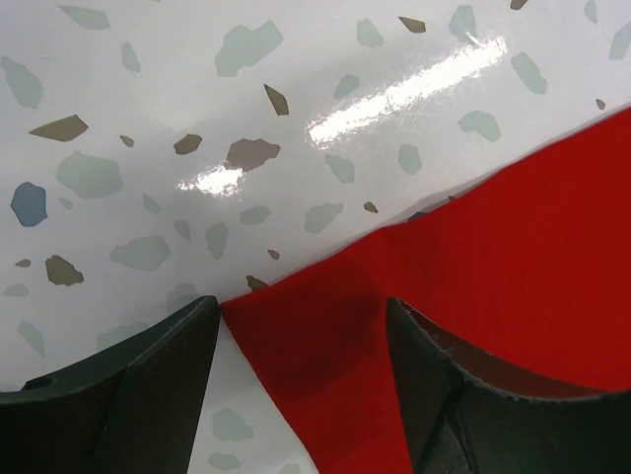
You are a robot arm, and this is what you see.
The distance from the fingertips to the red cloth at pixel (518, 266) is 3.8 inches.
